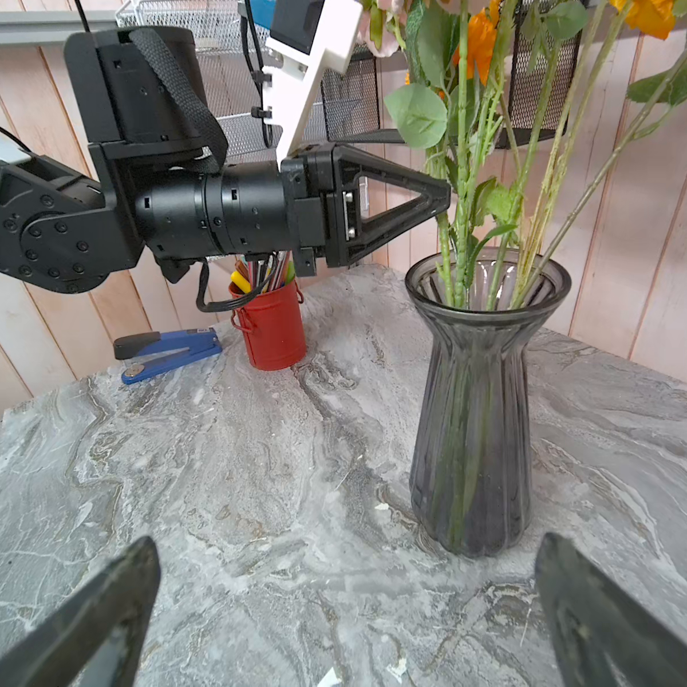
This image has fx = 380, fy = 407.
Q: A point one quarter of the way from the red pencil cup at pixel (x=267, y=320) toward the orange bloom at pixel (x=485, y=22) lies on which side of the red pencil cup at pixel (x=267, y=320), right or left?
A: right
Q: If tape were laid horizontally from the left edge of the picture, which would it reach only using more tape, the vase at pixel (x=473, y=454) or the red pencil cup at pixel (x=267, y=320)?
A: the vase
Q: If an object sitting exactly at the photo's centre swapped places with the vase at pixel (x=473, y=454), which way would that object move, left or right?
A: right
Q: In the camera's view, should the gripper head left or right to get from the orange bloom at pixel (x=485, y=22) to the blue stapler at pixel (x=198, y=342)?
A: left
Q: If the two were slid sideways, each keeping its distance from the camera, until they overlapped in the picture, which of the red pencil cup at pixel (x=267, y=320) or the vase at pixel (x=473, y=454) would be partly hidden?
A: the red pencil cup
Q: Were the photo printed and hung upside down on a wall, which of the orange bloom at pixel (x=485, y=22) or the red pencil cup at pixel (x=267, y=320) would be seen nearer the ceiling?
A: the red pencil cup
